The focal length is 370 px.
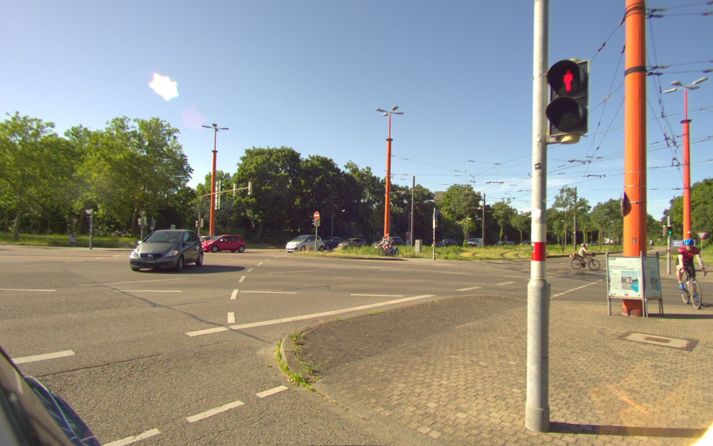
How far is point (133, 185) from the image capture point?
48.4 metres

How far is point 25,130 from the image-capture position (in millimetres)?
40161

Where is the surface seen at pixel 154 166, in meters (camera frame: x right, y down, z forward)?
(-28.93, -7.93, 54.56)

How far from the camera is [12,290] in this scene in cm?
963

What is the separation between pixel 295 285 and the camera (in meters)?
12.0

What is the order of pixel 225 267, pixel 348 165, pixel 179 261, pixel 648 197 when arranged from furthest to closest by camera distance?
1. pixel 348 165
2. pixel 225 267
3. pixel 179 261
4. pixel 648 197

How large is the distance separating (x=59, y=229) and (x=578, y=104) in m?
83.2

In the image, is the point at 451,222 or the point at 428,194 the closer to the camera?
the point at 428,194

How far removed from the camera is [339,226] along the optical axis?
201 ft

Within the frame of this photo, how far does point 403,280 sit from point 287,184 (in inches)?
1552

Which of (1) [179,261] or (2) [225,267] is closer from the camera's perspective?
(1) [179,261]

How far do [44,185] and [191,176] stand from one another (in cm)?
1638

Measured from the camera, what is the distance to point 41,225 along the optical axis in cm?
6786

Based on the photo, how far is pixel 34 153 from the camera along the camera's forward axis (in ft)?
140

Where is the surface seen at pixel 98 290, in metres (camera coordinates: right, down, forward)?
(-6.81, 1.81, 10.00)

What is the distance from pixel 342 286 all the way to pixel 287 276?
11.2 ft

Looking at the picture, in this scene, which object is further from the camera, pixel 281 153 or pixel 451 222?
pixel 451 222

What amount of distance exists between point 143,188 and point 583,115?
61005 millimetres

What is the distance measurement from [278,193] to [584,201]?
3643 centimetres

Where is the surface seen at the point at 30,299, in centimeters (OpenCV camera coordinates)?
(-729, 172, 843)

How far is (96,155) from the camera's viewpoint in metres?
48.5

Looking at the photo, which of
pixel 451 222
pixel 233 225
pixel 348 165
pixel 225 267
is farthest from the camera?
pixel 451 222

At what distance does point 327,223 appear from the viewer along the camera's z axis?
179ft
